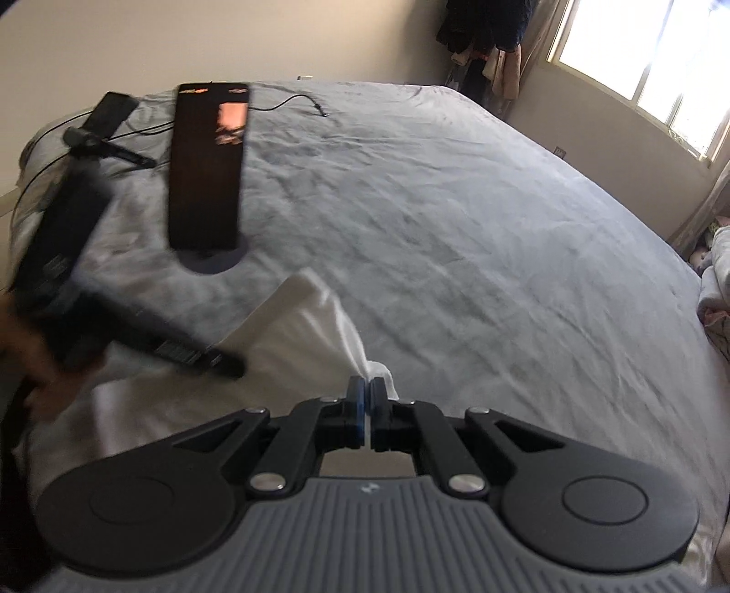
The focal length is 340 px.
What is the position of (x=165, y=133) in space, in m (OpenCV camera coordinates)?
(-0.406, -0.338, 0.533)

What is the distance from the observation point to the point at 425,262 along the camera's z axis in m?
0.422

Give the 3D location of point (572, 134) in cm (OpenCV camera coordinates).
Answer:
(144.6, -118.5, 186.0)

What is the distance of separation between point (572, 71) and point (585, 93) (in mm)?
202

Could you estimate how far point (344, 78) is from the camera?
1741mm

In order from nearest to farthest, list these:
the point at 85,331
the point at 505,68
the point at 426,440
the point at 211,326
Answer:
the point at 426,440
the point at 85,331
the point at 211,326
the point at 505,68

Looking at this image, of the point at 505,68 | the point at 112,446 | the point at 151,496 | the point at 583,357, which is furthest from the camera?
the point at 505,68

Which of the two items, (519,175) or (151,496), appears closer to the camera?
(151,496)

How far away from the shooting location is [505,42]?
5.302 ft

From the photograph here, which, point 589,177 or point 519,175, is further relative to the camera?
point 589,177

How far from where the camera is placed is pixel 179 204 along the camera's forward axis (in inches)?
10.89

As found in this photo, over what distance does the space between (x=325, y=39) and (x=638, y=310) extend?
190.2cm

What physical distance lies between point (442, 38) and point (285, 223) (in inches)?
92.93

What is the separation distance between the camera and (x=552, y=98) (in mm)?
1843

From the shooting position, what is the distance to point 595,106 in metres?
1.645

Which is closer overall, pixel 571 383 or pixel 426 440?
pixel 426 440

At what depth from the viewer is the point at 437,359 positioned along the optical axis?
1.054 feet

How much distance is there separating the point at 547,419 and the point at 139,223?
51.9cm

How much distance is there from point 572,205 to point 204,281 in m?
0.902

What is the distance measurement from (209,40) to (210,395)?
1628mm

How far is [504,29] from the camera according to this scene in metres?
1.551

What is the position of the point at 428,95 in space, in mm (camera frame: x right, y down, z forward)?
(261, -888, 1250)

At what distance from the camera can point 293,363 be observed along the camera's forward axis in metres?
0.207
